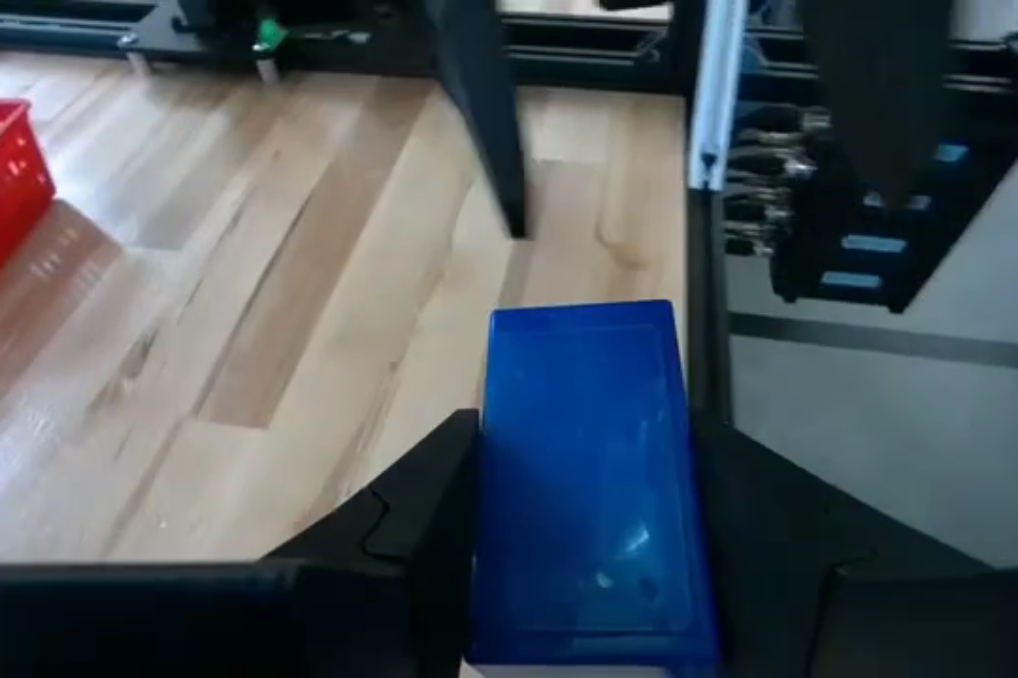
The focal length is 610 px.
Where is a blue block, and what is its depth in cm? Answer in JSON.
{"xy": [589, 594], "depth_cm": 8.3}
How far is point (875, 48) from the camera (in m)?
0.093
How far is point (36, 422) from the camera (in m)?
0.276
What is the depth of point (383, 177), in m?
0.383
